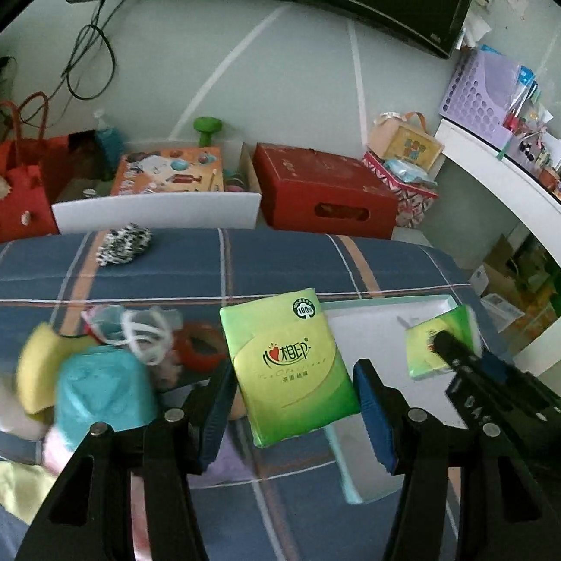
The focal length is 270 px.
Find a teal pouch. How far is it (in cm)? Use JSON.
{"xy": [99, 389], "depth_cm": 14.5}
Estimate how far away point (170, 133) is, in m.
0.552
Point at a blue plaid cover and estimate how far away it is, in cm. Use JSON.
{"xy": [276, 263], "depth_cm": 39.8}
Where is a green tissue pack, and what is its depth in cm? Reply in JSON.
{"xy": [292, 367], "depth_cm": 10.5}
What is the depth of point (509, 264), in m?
1.273
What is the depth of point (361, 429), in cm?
26.0
